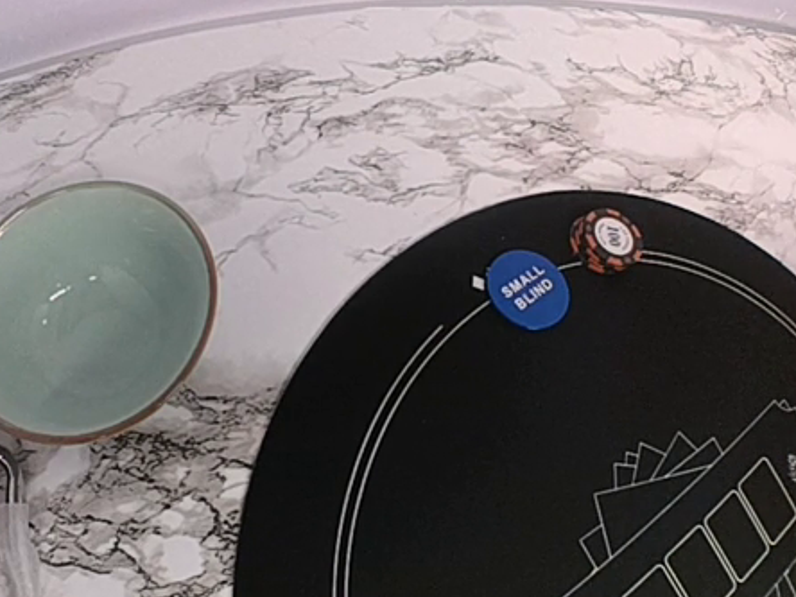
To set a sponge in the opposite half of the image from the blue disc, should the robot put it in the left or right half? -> Left
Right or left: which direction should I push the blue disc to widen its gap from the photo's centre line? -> Right
